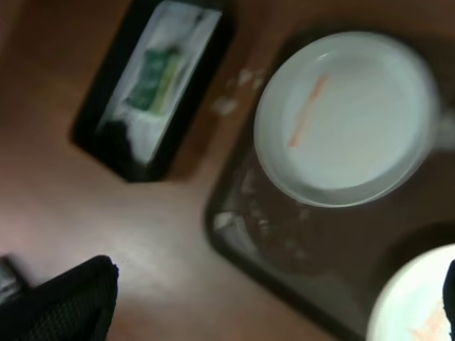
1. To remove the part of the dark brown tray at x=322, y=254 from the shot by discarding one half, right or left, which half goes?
right
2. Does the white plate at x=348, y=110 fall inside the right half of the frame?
yes
